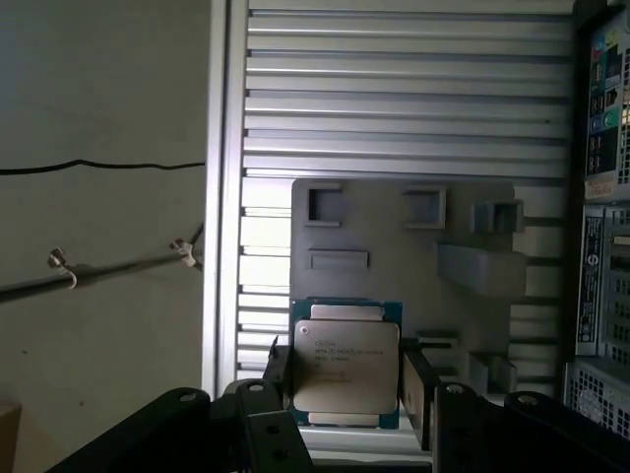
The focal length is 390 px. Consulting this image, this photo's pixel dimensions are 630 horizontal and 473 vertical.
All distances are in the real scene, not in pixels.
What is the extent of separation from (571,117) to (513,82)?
0.06 m

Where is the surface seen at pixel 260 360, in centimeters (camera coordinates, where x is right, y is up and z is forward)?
(-5.7, -12.2, 39.8)

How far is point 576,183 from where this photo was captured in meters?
0.36

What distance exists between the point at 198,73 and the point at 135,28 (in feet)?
0.83

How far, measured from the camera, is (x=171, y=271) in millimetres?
1246

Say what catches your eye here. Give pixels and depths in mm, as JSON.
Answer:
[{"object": "tray", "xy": [394, 227], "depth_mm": 383}, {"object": "case", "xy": [599, 196], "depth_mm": 340}, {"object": "cpu", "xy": [347, 358], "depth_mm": 157}]

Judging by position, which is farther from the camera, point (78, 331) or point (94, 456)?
point (78, 331)

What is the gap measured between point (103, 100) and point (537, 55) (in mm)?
1279

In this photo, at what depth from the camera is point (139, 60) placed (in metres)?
1.23

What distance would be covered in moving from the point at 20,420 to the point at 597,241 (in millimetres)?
1674

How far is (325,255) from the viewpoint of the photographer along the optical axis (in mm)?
377

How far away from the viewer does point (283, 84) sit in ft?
1.28

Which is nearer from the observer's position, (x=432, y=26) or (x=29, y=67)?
(x=432, y=26)

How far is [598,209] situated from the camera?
35.9 cm

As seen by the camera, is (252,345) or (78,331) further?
(78,331)

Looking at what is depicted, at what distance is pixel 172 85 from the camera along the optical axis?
1.23 meters

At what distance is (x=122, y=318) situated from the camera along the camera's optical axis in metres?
1.26

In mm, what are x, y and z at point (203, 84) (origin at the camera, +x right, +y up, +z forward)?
(-357, 497, 1227)
